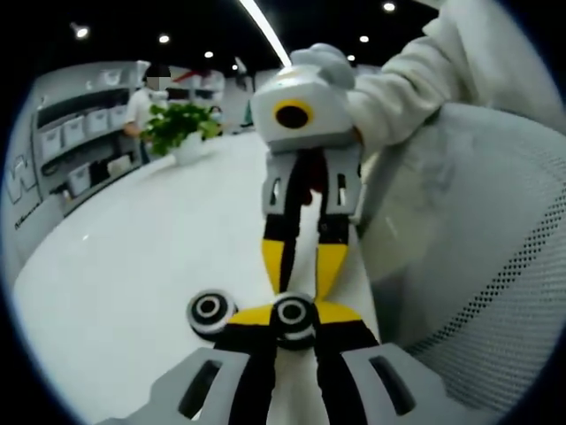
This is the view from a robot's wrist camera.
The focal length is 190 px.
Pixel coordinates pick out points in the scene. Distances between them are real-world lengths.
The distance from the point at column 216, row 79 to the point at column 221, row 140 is 327.4 cm.
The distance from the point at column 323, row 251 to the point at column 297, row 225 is 3.9 cm.
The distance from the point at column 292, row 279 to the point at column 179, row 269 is 12.9 cm.
